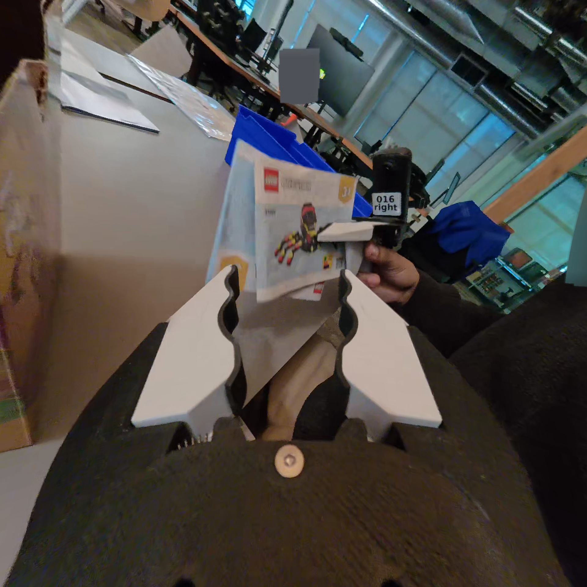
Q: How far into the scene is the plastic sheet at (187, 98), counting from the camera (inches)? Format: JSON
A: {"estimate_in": 25.1}
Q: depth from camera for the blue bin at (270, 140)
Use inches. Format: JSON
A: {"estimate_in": 17.2}
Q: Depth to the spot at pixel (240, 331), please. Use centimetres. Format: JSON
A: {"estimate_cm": 24.8}
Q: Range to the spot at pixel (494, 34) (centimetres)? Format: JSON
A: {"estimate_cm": 358.6}
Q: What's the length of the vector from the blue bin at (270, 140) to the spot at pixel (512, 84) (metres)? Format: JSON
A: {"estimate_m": 6.060}
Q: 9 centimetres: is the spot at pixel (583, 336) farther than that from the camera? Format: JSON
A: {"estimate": true}
